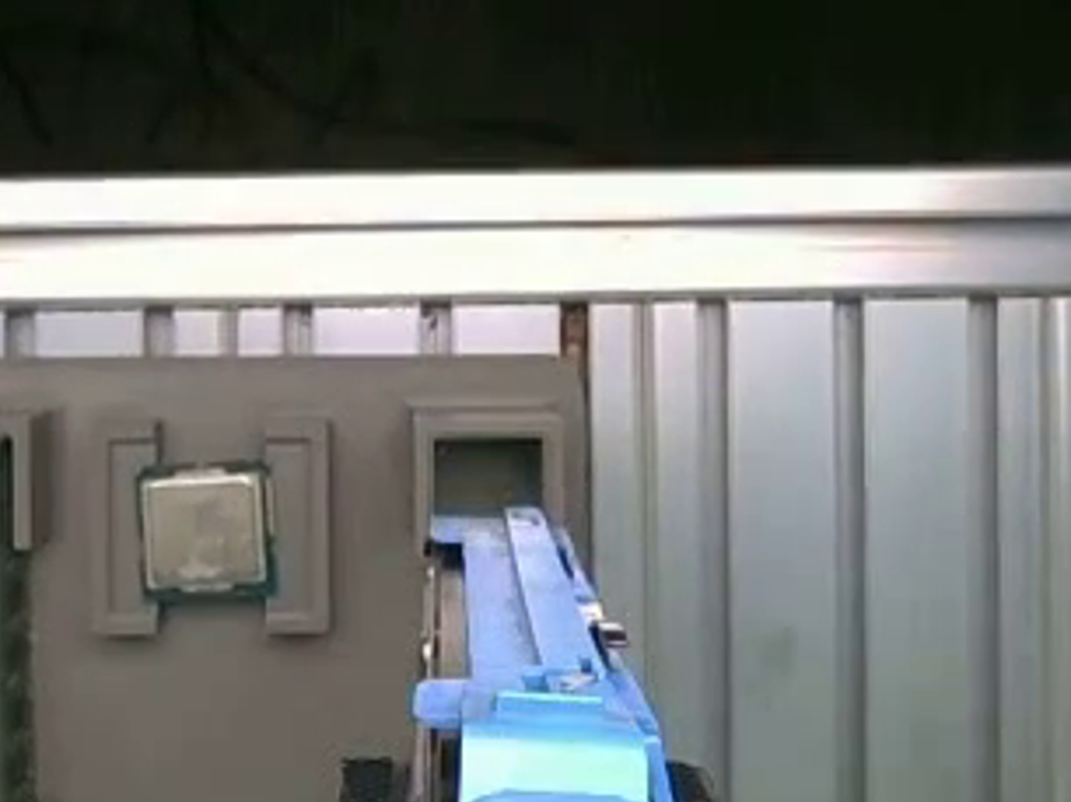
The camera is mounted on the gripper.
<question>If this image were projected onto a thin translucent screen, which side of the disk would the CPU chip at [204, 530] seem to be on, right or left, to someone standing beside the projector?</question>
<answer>Left</answer>
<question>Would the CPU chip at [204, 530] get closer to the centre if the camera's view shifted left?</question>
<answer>Yes</answer>
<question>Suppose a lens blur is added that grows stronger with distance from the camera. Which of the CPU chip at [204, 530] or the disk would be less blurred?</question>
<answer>The disk</answer>
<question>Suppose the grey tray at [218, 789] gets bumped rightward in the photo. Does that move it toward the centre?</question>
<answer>Yes</answer>
